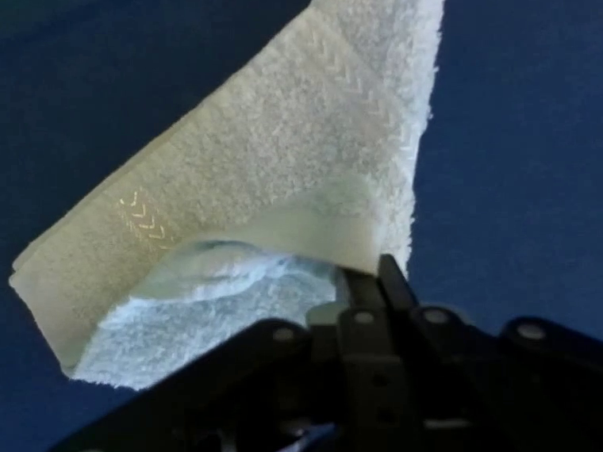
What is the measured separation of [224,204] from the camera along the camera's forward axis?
0.633 feet

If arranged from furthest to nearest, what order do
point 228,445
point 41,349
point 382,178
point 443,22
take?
point 41,349 → point 443,22 → point 382,178 → point 228,445

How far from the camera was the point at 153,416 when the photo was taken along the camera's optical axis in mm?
95

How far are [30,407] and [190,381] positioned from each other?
0.595 feet

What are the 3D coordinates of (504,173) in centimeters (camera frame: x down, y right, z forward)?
(-2.0, 7.7, 22.9)

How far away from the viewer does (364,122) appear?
0.590 ft

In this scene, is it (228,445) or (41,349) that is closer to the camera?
(228,445)

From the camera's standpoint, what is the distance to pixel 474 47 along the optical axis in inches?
8.62

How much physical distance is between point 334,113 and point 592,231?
121 mm

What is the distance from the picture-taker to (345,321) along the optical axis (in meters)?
0.129

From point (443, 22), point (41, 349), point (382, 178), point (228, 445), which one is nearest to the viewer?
point (228, 445)

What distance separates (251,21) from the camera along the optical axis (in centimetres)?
21.8

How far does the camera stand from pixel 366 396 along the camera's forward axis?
0.095 meters

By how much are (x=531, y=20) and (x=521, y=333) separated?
139 millimetres

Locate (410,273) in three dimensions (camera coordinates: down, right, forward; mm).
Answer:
(19, 43, 237)

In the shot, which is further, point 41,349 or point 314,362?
point 41,349

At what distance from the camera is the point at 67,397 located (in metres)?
0.247

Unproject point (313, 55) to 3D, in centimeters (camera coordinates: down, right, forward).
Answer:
(-5.3, 0.3, 18.0)

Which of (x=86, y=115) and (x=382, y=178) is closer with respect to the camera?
(x=382, y=178)

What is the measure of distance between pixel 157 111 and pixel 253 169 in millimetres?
61

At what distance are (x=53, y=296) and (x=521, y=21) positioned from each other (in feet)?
0.665

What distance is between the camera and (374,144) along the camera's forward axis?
0.589ft

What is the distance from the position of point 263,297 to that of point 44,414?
12.7 cm
